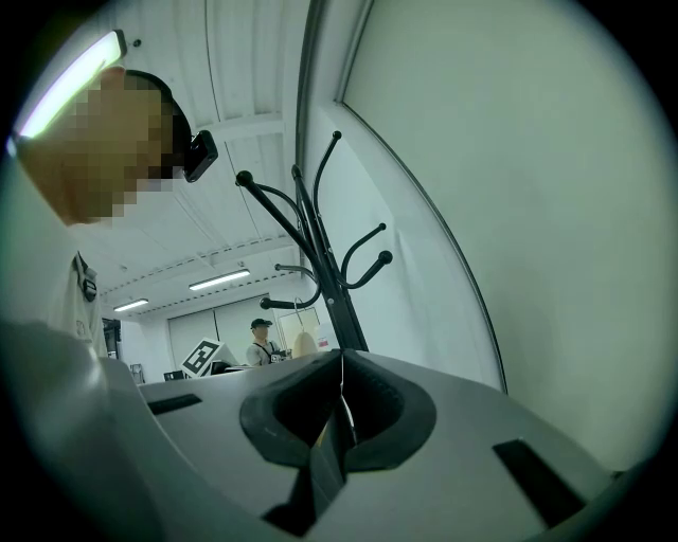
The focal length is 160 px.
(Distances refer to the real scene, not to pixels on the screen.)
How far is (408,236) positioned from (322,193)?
2.717ft

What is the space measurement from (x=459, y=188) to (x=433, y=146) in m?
0.172

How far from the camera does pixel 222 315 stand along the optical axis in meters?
3.619

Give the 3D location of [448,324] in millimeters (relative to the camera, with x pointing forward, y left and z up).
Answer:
(378, -295, -149)

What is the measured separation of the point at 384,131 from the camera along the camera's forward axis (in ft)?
1.889

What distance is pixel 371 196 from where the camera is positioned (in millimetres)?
529

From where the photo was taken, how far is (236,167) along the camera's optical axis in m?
1.240

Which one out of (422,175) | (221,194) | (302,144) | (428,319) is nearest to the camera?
(428,319)

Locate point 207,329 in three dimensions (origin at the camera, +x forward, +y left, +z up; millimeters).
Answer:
(3381, 3549, -1591)

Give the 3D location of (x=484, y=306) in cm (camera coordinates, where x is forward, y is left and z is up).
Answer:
(38.4, -43.7, -11.1)

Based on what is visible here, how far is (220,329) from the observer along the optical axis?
136.64 inches

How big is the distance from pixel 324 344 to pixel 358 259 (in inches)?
53.44

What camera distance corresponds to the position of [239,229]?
2.050 meters

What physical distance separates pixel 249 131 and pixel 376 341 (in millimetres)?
1651

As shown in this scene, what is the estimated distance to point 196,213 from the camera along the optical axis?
146.2 centimetres

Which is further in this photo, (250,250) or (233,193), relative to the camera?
(250,250)

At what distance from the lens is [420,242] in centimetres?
43.8

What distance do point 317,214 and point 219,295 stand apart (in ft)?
15.093

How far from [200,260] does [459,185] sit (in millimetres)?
3243

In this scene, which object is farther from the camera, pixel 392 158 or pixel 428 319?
pixel 392 158

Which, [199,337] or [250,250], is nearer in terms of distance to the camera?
[250,250]

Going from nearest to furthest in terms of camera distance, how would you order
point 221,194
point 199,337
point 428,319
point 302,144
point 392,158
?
point 428,319
point 392,158
point 302,144
point 221,194
point 199,337

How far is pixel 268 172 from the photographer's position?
4.716 feet
